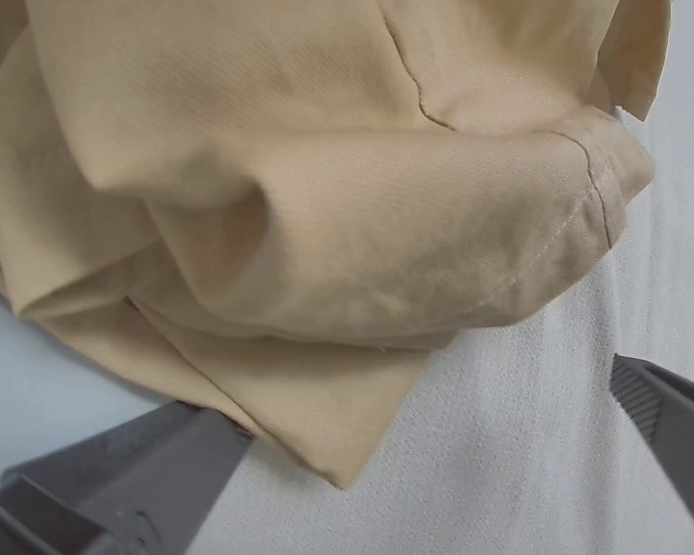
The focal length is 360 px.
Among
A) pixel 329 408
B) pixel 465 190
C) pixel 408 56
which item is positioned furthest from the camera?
pixel 329 408

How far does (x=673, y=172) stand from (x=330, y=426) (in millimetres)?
251

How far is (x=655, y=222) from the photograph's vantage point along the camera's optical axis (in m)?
0.161

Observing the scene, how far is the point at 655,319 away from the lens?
162 millimetres

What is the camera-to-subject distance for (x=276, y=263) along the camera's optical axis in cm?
4.6

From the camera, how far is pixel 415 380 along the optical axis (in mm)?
108

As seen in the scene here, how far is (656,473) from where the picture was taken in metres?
0.165

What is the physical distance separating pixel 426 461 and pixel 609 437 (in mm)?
104

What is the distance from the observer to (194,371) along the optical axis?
8.7cm

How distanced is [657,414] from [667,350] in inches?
6.25

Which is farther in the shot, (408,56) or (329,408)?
(329,408)

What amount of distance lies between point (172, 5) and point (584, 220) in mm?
93

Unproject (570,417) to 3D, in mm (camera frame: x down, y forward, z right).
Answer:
(66, 137, 92)

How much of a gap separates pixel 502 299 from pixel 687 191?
0.231 m

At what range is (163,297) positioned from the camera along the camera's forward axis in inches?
2.84

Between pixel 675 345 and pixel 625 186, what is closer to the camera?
pixel 625 186

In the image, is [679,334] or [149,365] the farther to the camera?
[679,334]

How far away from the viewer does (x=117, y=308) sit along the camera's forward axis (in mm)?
78

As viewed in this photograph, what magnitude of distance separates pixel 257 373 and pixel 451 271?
0.053 meters

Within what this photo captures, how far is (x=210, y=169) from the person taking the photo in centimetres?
4.2

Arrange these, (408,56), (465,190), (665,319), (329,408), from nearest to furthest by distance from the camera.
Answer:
(465,190), (408,56), (329,408), (665,319)

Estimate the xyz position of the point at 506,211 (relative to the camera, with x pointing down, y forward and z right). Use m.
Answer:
(-0.011, 0.059, 0.028)

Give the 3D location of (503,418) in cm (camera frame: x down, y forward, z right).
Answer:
(5.5, 12.6, 5.5)
